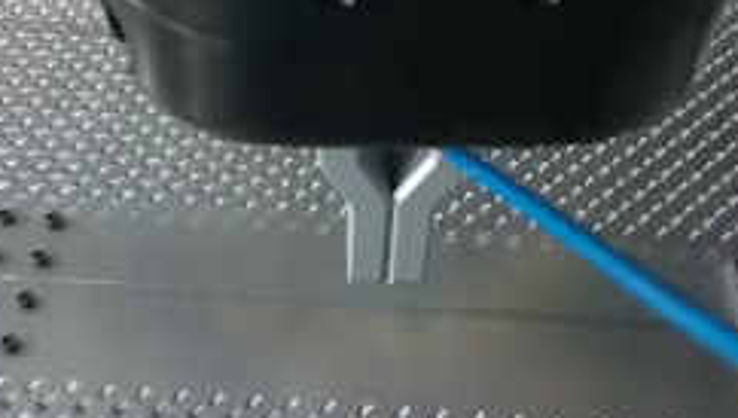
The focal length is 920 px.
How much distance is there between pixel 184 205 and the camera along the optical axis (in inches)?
22.90

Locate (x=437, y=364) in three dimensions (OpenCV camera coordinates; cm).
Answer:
(3.8, 8.7, 51.9)

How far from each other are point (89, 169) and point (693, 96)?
426 millimetres

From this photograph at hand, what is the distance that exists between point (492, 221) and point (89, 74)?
0.30m

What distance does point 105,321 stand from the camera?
0.52 meters

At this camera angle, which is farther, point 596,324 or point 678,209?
point 678,209

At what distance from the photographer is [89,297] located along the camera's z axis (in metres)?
0.53

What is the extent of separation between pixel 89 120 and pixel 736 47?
1.579 ft

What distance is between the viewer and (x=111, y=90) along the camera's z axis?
64.8 centimetres

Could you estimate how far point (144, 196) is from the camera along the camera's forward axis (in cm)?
58.4

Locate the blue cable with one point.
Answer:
(635,270)

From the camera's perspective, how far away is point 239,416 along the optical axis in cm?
48.8

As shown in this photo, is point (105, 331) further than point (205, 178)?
No

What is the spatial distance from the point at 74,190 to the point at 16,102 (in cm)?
9.8

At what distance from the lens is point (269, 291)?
0.54 metres

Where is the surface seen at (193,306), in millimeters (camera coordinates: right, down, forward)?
(-102, 57, 532)

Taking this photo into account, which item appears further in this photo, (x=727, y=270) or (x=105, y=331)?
(x=727, y=270)

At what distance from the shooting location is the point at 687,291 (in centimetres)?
56.4
